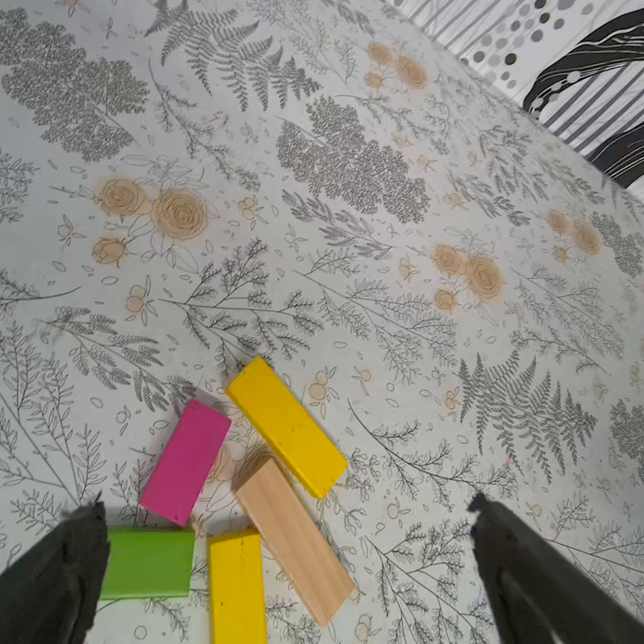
I'm wondering whether the magenta block seen at <186, 461> is less wide than 0.04 m. Return JSON. Answer: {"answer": true}
Range to the tan wood block seen at <293, 542> (meters)? A rough figure will do. Return JSON. Answer: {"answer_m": 0.24}
please estimate depth for the green block seen at <147, 563>
Give it in meters. A rough figure will do. Return JSON. Answer: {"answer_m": 0.21}
What's the camera's distance to the magenta block seen at <186, 461> (meters)? A rough figure will do. Return JSON. Answer: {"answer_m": 0.23}
